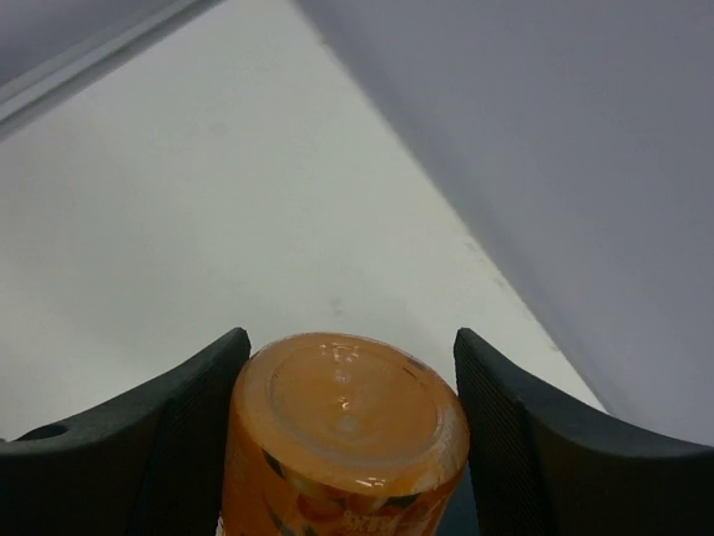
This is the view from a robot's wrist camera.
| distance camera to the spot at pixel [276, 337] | 18.5 inches. |
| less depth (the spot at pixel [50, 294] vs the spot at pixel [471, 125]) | The spot at pixel [50, 294]. |
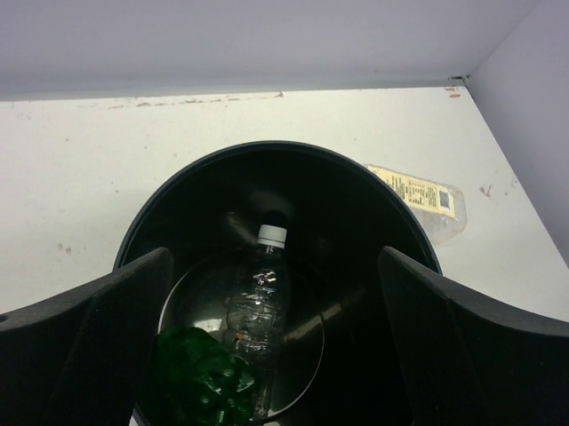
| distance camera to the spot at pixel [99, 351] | 3.9 inches. |
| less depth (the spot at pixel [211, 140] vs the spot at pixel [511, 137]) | The spot at pixel [211, 140]. |
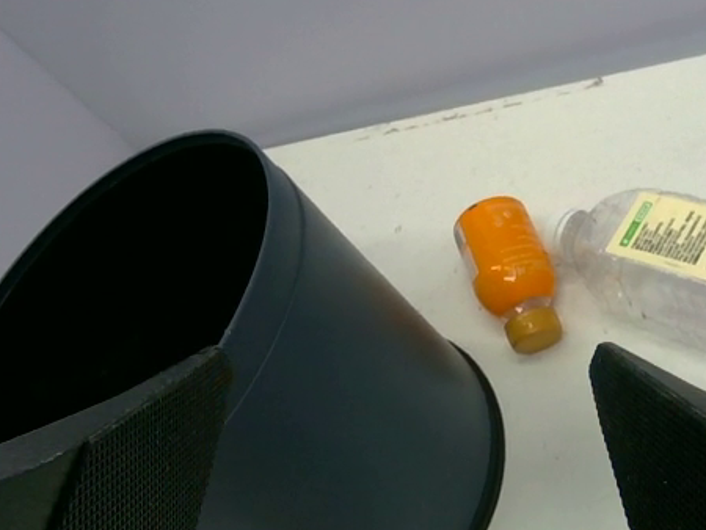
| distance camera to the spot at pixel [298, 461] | 11.1 inches. |
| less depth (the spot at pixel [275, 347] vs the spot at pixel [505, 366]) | The spot at pixel [275, 347]. |
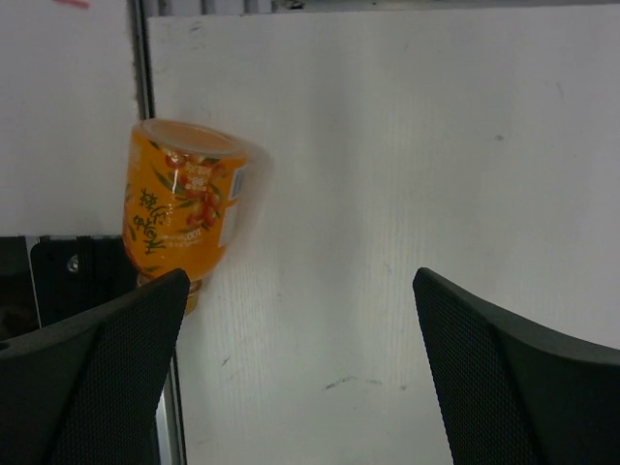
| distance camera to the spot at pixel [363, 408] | 11.3 inches. |
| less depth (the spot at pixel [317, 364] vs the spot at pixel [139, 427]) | The spot at pixel [139, 427]. |
